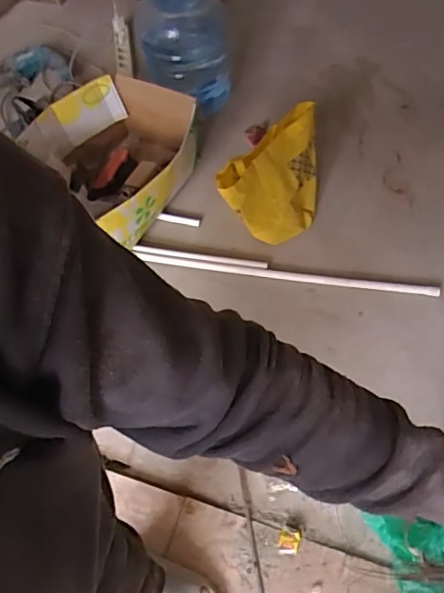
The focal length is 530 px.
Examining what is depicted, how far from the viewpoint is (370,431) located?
1.106 feet

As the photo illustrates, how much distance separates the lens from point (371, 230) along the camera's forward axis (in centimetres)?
153.6

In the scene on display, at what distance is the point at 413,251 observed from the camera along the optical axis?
4.833 feet

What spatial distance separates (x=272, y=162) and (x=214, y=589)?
1015 millimetres

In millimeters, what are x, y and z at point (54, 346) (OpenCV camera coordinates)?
(-69, 20, 222)

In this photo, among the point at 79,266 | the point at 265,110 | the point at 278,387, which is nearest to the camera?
the point at 79,266

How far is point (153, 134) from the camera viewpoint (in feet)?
5.441

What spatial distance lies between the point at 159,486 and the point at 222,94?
1.177 metres

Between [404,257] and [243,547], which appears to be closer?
[243,547]

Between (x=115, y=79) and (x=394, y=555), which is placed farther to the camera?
(x=115, y=79)

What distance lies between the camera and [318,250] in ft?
4.868

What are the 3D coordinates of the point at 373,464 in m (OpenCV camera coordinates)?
(0.097, 0.107, 0.336)

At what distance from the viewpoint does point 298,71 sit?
5.454 feet

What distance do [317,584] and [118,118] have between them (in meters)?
1.383

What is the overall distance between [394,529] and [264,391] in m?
0.957

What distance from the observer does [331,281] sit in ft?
4.663

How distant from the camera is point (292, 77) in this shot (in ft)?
5.485

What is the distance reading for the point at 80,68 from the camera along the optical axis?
1963 mm

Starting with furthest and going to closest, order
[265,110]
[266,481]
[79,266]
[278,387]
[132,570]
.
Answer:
[265,110] → [266,481] → [132,570] → [278,387] → [79,266]

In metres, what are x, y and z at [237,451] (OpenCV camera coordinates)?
(0.011, 0.100, 0.344)

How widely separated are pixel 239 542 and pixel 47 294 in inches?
42.32

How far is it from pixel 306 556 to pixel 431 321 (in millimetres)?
642

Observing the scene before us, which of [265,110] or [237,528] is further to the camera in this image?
[265,110]
